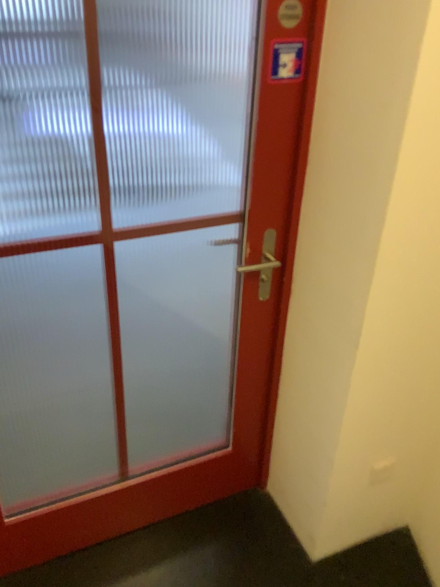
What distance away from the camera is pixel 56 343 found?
8.96ft

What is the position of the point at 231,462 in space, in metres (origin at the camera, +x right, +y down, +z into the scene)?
(0.04, 0.59, 1.91)

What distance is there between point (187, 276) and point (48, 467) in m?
1.13

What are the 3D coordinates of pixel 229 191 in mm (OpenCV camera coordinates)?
(39, -436, 2296)

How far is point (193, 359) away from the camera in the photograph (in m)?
2.74

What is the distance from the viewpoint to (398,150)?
1.07m

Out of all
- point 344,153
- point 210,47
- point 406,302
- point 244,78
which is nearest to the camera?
point 344,153

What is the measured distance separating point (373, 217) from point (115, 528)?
4.41ft

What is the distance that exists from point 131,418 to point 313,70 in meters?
1.62

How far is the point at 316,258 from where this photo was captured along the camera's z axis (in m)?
1.42

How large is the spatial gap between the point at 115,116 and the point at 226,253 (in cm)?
89

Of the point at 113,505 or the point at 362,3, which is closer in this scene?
the point at 362,3

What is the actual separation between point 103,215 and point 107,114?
1494mm

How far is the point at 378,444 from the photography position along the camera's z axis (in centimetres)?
160

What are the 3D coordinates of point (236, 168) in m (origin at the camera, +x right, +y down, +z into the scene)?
(0.07, -0.52, 2.22)

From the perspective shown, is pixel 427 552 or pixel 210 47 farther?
pixel 210 47

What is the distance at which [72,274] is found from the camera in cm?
325

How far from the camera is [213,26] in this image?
1997 millimetres

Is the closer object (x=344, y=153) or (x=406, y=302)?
(x=344, y=153)

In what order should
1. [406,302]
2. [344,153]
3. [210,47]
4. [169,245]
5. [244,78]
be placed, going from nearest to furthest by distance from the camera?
1. [344,153]
2. [406,302]
3. [244,78]
4. [210,47]
5. [169,245]

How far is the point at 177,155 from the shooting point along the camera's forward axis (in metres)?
2.50

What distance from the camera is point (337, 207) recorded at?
4.25 ft

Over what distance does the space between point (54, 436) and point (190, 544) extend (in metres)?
0.74
